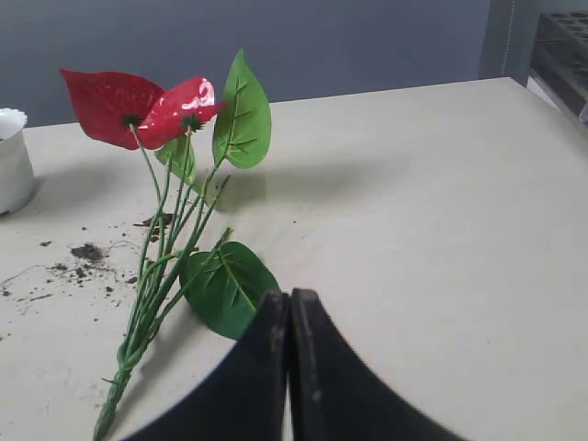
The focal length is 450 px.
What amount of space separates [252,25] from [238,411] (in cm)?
76.7

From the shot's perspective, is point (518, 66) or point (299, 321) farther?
point (518, 66)

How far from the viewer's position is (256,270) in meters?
0.37

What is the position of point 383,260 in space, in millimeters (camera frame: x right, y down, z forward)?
(78, 50, 386)

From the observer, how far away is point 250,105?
42.2 cm

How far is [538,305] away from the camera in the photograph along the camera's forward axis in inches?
13.24

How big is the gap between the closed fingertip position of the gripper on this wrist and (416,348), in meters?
0.22

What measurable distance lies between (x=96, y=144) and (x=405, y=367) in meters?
0.49

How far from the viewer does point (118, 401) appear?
0.29 meters

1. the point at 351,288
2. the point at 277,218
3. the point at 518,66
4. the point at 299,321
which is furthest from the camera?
the point at 518,66

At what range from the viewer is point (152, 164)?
551mm

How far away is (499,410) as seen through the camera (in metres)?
0.28

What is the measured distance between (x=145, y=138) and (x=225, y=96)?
0.09 metres

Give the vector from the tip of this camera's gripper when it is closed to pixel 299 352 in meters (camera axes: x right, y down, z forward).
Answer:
(0.002, -0.003, -0.034)

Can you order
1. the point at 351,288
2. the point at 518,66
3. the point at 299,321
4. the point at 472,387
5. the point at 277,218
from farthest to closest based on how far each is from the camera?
the point at 518,66 → the point at 277,218 → the point at 351,288 → the point at 472,387 → the point at 299,321

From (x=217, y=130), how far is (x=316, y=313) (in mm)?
351

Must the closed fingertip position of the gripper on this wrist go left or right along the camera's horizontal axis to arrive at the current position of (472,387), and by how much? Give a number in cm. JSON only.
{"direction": "right", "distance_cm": 11.4}

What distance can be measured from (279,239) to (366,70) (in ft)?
1.63

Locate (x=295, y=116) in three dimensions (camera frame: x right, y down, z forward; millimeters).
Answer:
(4, -119, 631)

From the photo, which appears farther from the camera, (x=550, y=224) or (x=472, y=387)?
(x=550, y=224)

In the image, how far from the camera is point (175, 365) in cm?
31.6

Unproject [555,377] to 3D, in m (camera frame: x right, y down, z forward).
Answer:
(0.166, 0.111, 0.289)

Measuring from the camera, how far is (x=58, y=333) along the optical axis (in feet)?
1.14

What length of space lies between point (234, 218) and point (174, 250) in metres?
0.07

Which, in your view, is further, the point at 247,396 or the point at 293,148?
the point at 293,148

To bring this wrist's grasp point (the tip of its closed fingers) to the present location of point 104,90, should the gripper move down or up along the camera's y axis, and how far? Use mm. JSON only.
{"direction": "up", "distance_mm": 137}

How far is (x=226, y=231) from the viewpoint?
0.43 metres
